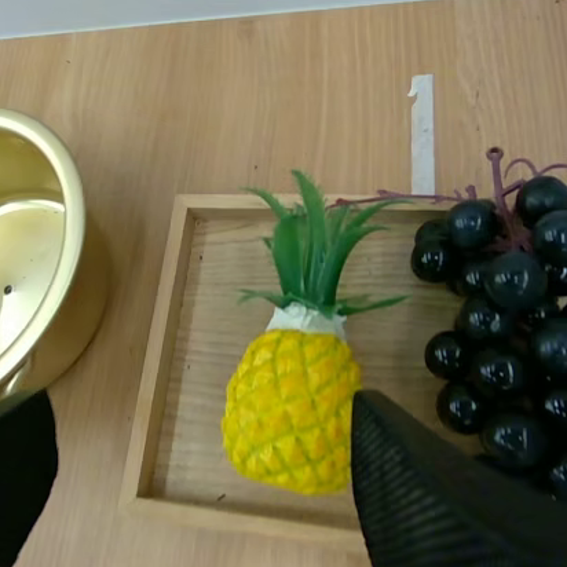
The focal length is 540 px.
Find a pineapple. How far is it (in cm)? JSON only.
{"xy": [293, 386], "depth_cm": 19.7}
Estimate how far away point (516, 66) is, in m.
0.297
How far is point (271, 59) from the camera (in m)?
0.336
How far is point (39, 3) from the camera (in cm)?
36.3
